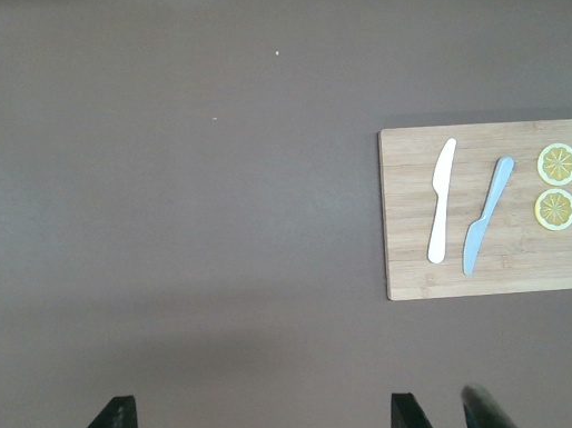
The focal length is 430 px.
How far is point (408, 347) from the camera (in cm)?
60.7
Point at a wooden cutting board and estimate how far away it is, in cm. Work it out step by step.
Position in the image: (523, 258)
Endpoints: (495, 124), (504, 293)
Size in the image = sqrt((504 - 495)^2 + (293 - 124)^2) = 169 px
Actual size: about 23.6 cm
Depth = focal length * actual size / size in the image = 430 * 23.6 / 169 = 60.0 cm
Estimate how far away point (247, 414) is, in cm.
60.4
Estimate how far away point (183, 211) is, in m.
0.600
